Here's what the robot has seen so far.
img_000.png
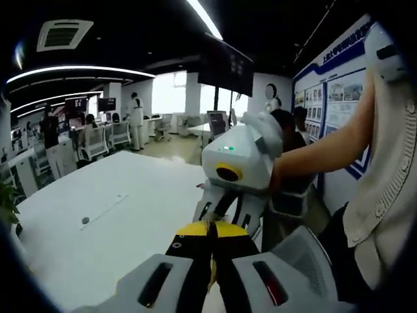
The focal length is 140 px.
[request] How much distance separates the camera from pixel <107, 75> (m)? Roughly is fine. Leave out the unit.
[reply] 3.6
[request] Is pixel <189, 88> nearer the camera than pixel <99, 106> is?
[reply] nope
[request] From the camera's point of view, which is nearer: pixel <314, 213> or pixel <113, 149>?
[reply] pixel <314, 213>
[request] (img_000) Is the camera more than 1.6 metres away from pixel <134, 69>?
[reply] yep
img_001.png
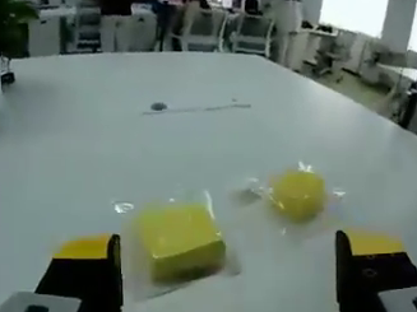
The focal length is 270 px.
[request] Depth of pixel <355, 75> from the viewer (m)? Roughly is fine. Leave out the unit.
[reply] 4.2
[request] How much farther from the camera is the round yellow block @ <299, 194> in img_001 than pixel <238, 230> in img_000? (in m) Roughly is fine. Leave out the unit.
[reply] 0.3
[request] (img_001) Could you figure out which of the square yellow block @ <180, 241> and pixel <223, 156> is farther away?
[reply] pixel <223, 156>
